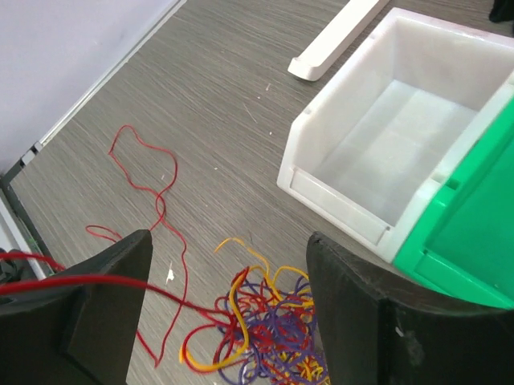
Tell me how much farther the gripper must advance to line up with the white plastic bin near [389, 126].
7.5 inches
Say how far the tool tip is from the green plastic bin near [489, 250].
9.3 inches
How far sideways must you move the gripper to be aligned with the white plastic bin near [389, 126]?
Right by 6.2 inches
